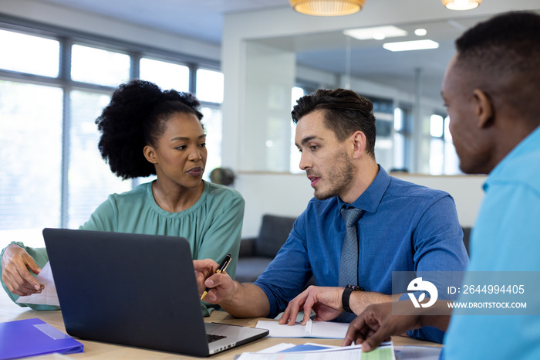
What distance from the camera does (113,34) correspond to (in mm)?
5930

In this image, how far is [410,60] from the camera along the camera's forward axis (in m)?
5.32

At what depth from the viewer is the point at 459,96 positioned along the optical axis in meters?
0.84

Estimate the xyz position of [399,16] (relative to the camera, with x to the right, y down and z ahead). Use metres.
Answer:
(1.09, -1.37, 4.59)

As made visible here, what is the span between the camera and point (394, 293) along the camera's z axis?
1.58 meters

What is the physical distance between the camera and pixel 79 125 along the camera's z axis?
18.8ft

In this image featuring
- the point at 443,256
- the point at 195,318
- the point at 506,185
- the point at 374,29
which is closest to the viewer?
the point at 506,185

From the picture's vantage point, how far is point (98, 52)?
5906mm

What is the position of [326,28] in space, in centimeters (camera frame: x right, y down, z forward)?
(52, -137, 495)

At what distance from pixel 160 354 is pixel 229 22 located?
4740 millimetres

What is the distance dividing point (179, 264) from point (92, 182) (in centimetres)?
509

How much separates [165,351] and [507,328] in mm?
768

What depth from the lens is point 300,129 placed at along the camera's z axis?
1816 mm

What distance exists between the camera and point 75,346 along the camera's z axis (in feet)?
3.95

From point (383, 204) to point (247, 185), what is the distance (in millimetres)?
3749

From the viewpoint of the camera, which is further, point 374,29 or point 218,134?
point 218,134

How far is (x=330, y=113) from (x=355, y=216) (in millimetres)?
349

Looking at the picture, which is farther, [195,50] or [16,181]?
[195,50]

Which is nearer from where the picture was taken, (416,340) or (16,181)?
(416,340)

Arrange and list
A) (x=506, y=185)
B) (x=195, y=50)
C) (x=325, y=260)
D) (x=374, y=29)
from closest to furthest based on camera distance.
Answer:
(x=506, y=185) → (x=325, y=260) → (x=374, y=29) → (x=195, y=50)

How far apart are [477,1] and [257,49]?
8.07ft

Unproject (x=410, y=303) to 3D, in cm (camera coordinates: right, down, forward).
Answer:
(30, 26, 116)

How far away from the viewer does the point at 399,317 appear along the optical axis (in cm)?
111
